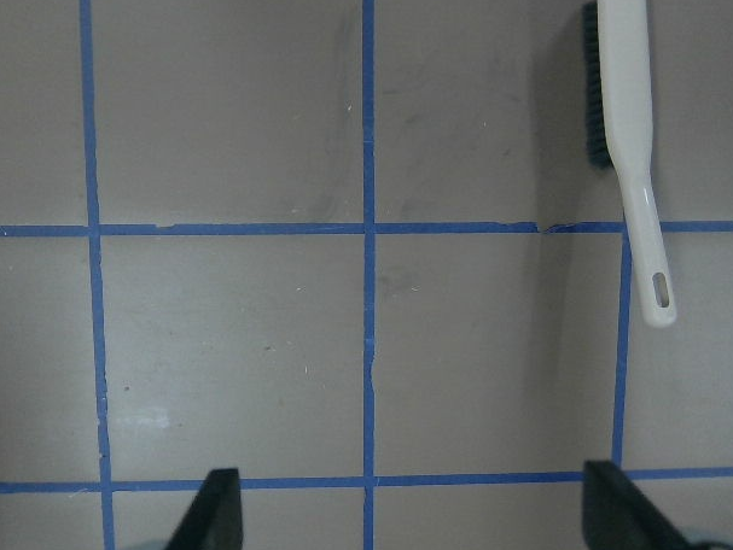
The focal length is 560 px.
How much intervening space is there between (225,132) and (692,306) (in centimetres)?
45.9

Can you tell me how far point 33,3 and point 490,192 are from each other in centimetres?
42.8

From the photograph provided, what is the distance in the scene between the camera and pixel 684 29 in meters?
0.499

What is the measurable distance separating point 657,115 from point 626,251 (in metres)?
0.126

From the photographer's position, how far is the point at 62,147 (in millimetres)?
487

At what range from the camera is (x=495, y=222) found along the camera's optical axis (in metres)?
0.511

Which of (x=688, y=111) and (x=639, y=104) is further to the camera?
(x=688, y=111)

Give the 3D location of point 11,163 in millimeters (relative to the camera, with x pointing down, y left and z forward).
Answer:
(-97, 310, 486)

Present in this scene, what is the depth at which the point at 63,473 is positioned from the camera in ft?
1.695

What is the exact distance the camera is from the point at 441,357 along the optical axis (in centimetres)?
52.1

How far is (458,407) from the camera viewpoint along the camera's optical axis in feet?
1.728

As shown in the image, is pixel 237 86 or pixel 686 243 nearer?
pixel 237 86

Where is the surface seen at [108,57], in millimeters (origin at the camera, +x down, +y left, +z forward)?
(-188, 222, 481)

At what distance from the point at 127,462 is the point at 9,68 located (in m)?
0.365

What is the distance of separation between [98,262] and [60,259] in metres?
0.033

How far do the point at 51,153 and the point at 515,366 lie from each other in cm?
45.7

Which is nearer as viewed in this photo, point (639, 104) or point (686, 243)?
point (639, 104)

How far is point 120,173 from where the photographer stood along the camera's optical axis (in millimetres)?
491

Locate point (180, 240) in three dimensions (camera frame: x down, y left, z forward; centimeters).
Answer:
(-3.1, 16.6, 50.0)

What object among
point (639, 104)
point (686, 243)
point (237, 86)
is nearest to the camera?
point (639, 104)

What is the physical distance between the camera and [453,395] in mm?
525

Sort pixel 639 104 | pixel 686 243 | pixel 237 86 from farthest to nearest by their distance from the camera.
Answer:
pixel 686 243, pixel 237 86, pixel 639 104

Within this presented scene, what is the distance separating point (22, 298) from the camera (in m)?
0.499
